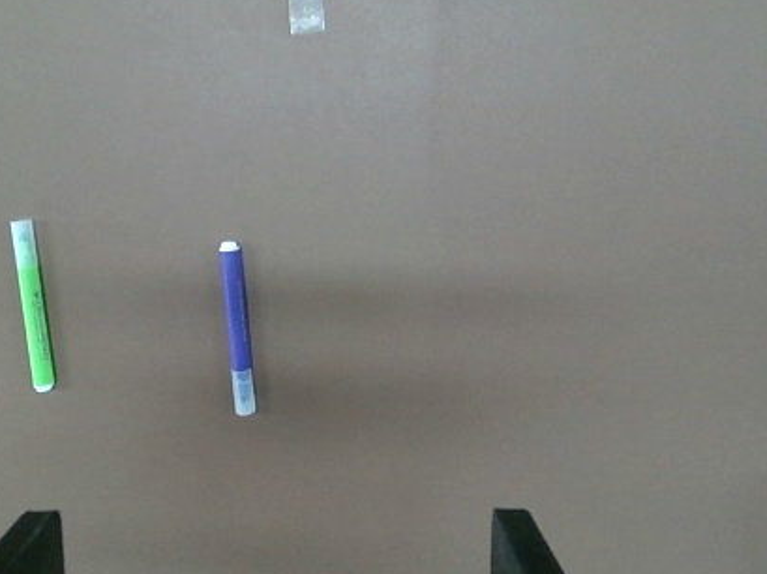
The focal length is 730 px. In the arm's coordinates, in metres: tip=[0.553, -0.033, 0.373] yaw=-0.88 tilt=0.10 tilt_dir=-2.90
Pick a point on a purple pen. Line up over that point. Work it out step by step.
Purple pen: at (229, 252)
Going straight down, the gripper lands at: (334, 243)
Gap right in the picture ≈ -0.077 m
Gap up in the picture ≈ -0.005 m
Picture right, in the arm's axes = (cos(yaw), sin(yaw)) = (cos(-0.88), sin(-0.88)) = (0.637, -0.771)
Picture up, in the arm's axes = (-sin(yaw), cos(yaw)) = (0.771, 0.637)
Move = gap right × picture right + gap up × picture up = -0.077 × (0.637, -0.771) + (-0.005) × (0.771, 0.637) = (-0.053, 0.056) m
Target = tip + move = (0.553, -0.033) + (-0.053, 0.056) = (0.500, 0.023) m
Distance to move = √((-0.053)² + 0.056²) = 0.077 m
Lined up before moving (within 0.02 m)? 0.077 ≥ 0.02, so no
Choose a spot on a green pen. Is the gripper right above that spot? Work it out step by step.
Green pen: at (21, 229)
Going straight down, the gripper lands at: (334, 243)
Gap right in the picture ≈ -0.231 m
Gap up in the picture ≈ 0.014 m
Picture right, in the arm's axes = (cos(yaw), sin(yaw)) = (cos(-0.88), sin(-0.88)) = (0.637, -0.771)
Picture up, in the arm's axes = (-sin(yaw), cos(yaw)) = (0.771, 0.637)
Move = gap right × picture right + gap up × picture up = -0.231 × (0.637, -0.771) + 0.014 × (0.771, 0.637) = (-0.136, 0.187) m
Target = tip + move = (0.553, -0.033) + (-0.136, 0.187) = (0.417, 0.154) m
Distance to move = √((-0.136)² + 0.187²) = 0.231 m
Lined up (within 0.02 m)? 0.231 ≥ 0.02, so no
